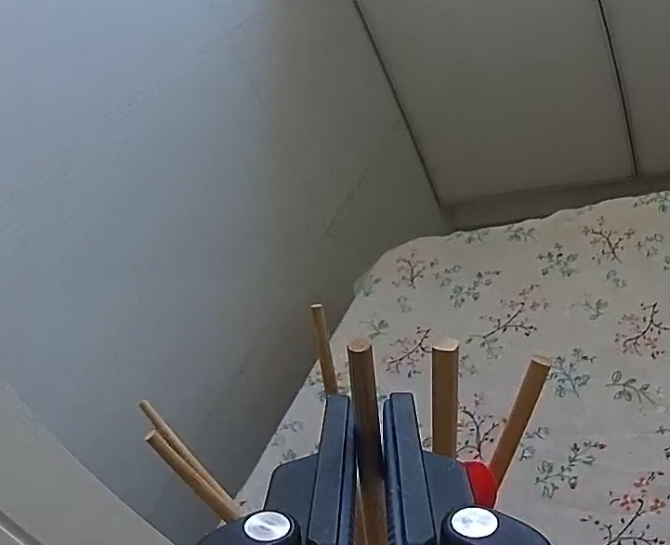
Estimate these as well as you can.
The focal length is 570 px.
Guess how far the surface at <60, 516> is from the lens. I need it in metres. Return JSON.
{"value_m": 0.297}

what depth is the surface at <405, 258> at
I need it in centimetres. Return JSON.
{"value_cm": 60.9}

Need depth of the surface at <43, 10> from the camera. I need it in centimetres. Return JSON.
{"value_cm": 43.9}

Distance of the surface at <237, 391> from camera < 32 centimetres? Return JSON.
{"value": false}

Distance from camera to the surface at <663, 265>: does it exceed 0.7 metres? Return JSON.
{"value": false}

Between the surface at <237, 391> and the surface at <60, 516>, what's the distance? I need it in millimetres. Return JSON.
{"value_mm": 336}

